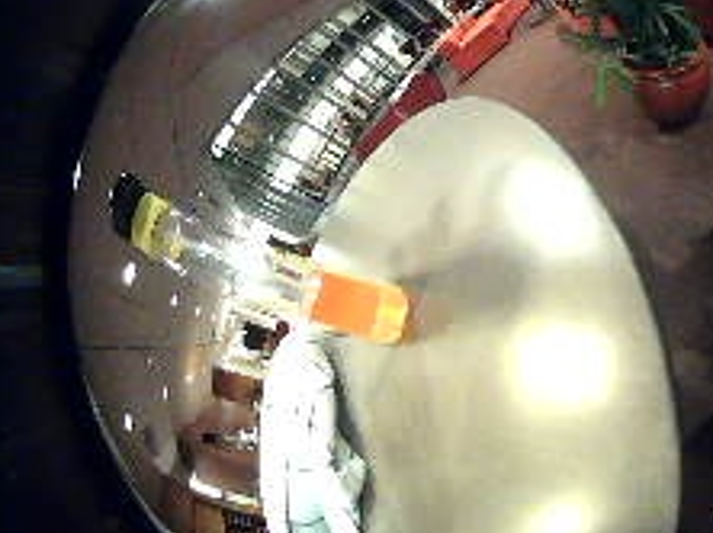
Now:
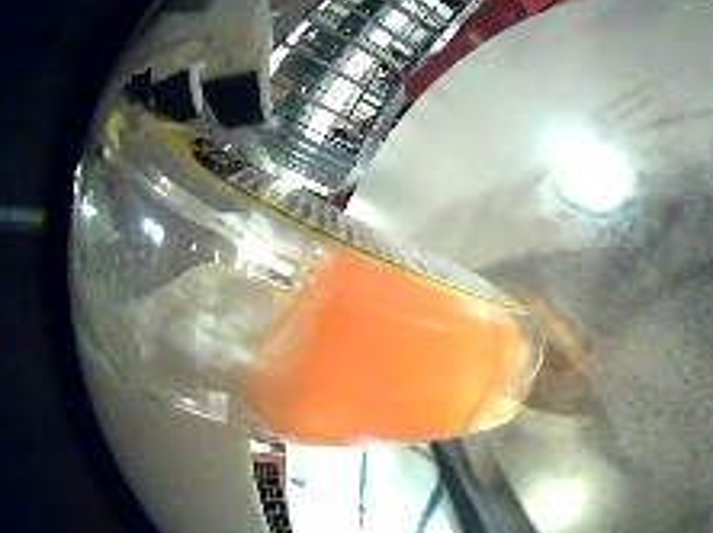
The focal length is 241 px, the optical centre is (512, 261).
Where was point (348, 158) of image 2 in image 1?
[314, 206]
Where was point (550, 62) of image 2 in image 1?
[401, 165]
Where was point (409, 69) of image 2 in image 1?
[371, 118]
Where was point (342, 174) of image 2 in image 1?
[310, 222]
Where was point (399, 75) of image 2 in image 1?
[361, 125]
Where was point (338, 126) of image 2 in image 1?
[305, 176]
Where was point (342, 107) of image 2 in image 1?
[308, 157]
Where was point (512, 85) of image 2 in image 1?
[387, 179]
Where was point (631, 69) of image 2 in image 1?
[415, 175]
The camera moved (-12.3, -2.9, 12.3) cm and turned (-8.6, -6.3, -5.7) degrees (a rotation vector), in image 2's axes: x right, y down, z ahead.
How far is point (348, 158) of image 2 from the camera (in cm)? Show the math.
Same point in image 1: (314, 206)
Lens distortion: too large to triangulate
Depth ≈ 368.3 cm
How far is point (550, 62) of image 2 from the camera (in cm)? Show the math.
Same point in image 1: (401, 165)
Lens distortion: too large to triangulate
Depth ≈ 14.3 cm
